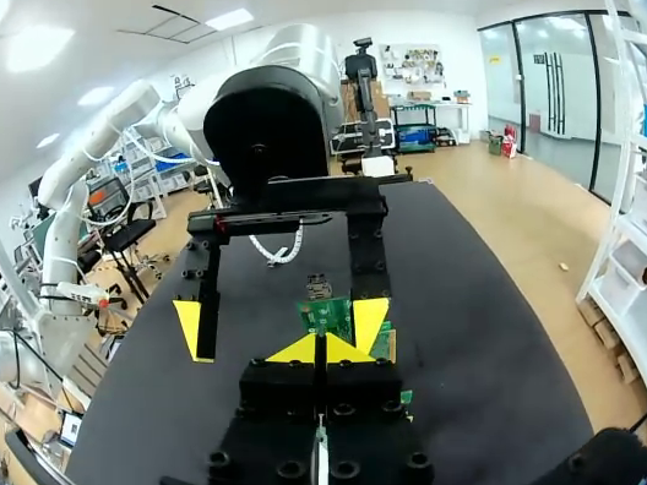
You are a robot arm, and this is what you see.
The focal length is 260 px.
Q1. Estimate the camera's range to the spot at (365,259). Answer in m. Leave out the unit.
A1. 0.139

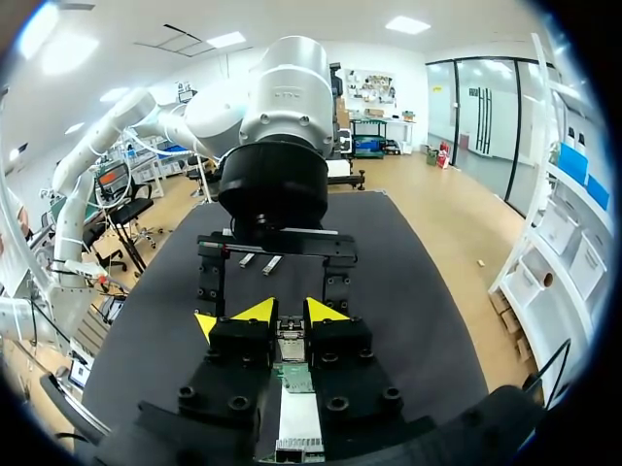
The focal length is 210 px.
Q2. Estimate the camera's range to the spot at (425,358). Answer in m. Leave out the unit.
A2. 0.204

